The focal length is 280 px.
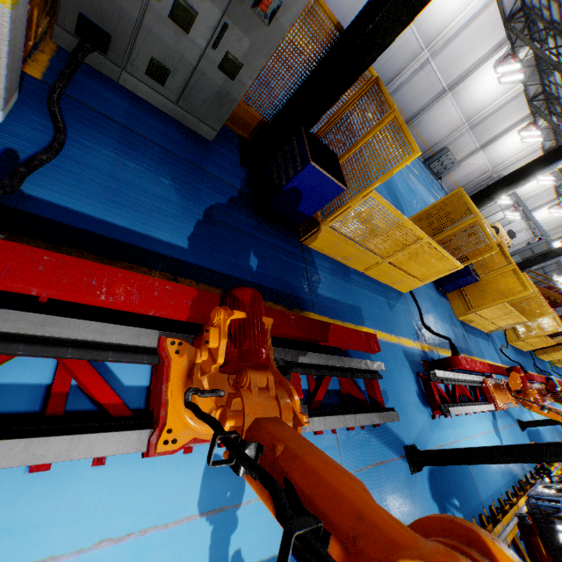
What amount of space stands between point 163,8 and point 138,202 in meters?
2.17

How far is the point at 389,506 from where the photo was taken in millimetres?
3658

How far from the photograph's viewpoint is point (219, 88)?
152 inches

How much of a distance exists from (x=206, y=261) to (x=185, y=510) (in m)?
2.36

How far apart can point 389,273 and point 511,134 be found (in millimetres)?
29051

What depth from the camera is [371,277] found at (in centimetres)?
648

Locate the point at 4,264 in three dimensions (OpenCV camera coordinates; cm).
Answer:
(-155, -9, 158)

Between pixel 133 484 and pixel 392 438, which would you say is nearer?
pixel 133 484

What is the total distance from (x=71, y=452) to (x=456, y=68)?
27816 millimetres

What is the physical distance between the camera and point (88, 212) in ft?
8.75

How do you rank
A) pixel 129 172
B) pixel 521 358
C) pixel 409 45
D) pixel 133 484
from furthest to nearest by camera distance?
pixel 409 45 → pixel 521 358 → pixel 129 172 → pixel 133 484

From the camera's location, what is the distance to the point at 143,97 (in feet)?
12.7

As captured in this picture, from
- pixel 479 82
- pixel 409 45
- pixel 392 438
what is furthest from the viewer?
pixel 479 82

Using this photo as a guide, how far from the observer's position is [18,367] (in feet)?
6.18

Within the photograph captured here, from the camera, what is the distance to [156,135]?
3758mm

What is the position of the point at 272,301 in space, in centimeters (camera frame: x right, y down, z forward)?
(-11, 28, 387)

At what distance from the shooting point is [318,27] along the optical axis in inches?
159

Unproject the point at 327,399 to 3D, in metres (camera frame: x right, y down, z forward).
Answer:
(0.63, 1.58, 3.76)

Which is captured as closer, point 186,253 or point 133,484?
point 133,484

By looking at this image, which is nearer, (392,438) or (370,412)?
(370,412)

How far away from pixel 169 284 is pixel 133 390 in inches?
35.9

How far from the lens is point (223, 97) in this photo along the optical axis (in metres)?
3.97

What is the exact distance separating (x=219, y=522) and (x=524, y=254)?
104 ft
